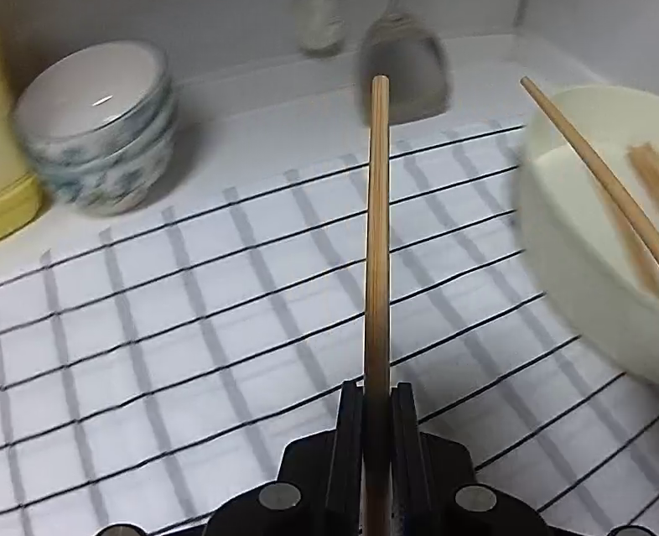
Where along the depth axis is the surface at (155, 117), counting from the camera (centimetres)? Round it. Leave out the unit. 33
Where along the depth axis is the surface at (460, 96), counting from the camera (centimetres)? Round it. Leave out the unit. 51
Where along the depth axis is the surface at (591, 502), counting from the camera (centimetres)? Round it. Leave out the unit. 23
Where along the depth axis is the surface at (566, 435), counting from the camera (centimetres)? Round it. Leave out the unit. 26
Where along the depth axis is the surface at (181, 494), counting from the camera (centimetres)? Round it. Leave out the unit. 24
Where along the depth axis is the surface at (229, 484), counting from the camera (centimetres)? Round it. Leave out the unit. 24
